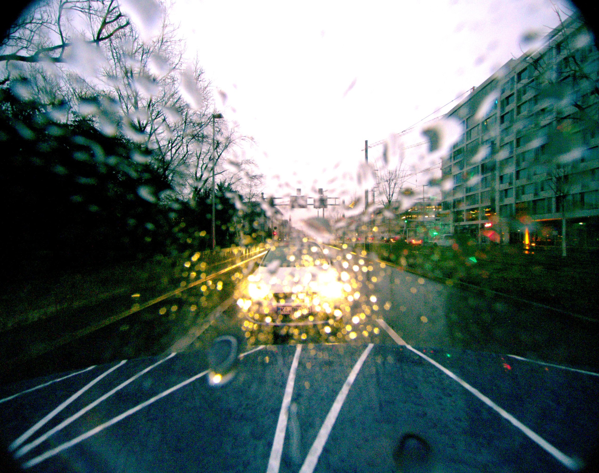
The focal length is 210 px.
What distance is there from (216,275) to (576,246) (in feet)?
160

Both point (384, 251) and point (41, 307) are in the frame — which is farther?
point (384, 251)

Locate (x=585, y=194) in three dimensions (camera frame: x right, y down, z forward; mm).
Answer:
(38219, -5965, 28275)

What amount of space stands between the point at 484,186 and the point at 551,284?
173 ft

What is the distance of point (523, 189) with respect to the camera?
36010 millimetres

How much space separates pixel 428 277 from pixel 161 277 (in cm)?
908

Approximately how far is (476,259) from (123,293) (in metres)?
16.2

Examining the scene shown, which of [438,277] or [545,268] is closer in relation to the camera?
[438,277]

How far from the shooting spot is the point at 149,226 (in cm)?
795

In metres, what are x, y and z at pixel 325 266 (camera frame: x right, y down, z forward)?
(0.71, 0.81, 6.10)

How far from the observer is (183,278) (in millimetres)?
8221

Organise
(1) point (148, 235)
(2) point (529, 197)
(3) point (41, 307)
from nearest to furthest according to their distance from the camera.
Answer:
(3) point (41, 307)
(1) point (148, 235)
(2) point (529, 197)

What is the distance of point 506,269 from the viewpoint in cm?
895

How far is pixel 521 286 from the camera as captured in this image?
6073 millimetres

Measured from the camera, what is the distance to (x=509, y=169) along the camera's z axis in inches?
1501

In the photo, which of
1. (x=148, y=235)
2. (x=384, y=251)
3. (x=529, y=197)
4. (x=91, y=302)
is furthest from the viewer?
(x=529, y=197)

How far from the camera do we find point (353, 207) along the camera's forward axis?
78.3 feet

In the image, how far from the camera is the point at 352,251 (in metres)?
19.8

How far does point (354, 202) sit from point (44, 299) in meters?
22.9

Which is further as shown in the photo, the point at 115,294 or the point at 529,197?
the point at 529,197

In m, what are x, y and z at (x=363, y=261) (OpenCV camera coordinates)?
(4.02, 1.42, 13.45)

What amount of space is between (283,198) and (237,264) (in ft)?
57.7

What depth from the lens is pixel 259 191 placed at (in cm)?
3165
